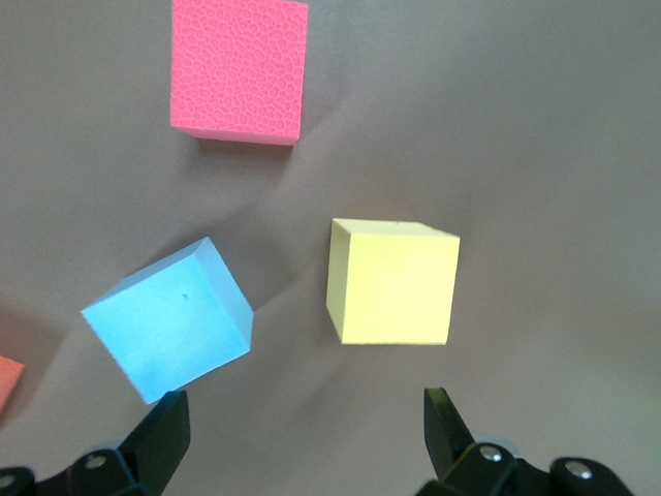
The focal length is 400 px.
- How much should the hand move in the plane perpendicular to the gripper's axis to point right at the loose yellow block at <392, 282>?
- 43 mm to the right and 37 mm up.
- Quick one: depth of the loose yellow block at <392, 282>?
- About 211 mm.
